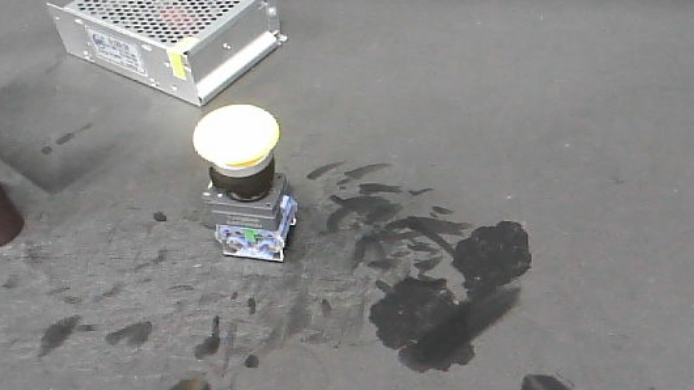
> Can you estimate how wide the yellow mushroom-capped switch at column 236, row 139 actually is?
approx. 3.7 cm
